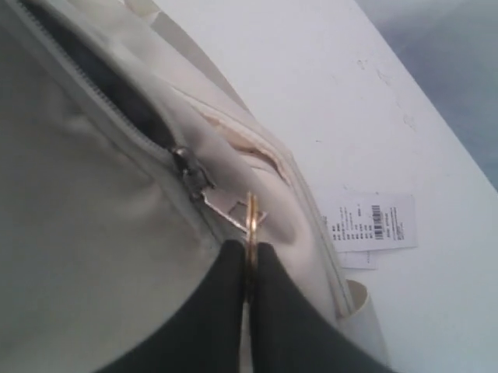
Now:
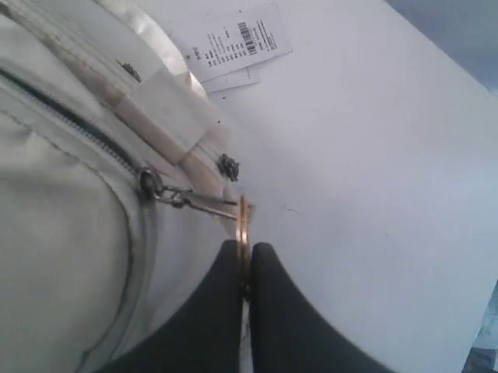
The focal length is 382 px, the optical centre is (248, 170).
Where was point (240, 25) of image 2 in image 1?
[373, 207]
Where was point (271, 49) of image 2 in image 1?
[398, 239]
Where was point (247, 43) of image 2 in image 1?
[375, 227]
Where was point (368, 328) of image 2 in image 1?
out of view
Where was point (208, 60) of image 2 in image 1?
[334, 233]
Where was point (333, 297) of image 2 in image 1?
out of view
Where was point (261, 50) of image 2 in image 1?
[388, 238]
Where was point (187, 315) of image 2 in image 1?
on the gripper
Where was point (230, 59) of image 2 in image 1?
[355, 238]
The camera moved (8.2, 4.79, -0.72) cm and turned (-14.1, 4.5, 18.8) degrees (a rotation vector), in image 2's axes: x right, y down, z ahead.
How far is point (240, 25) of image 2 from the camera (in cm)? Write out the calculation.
Match in image 1: (373, 207)
Lens distortion: small
Corrected for the turn = (373, 207) rotated by (14.1, -4.5, -18.8) degrees = (333, 77)
Disparity in x = 333 - 240 = 93 px
Pixels from centre = 333 - 248 = 85 px
Depth = (focal length × move right - pixels from centre × move ahead) / disparity = (382 × 8.2 - 85 × (-0.72)) / 93 = (3132.4 - (-61.2)) / 93 = 3193.6 / 93 = 34.3 cm
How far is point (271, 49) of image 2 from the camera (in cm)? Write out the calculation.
Match in image 1: (398, 239)
Lens distortion: small
Corrected for the turn = (398, 239) rotated by (14.1, -4.5, -18.8) degrees = (363, 100)
Disparity in x = 363 - 271 = 92 px
Pixels from centre = 363 - 248 = 115 px
Depth = (focal length × move right - pixels from centre × move ahead) / disparity = (382 × 8.2 - 115 × (-0.72)) / 92 = (3132.4 - (-82.8)) / 92 = 3215.2 / 92 = 34.9 cm
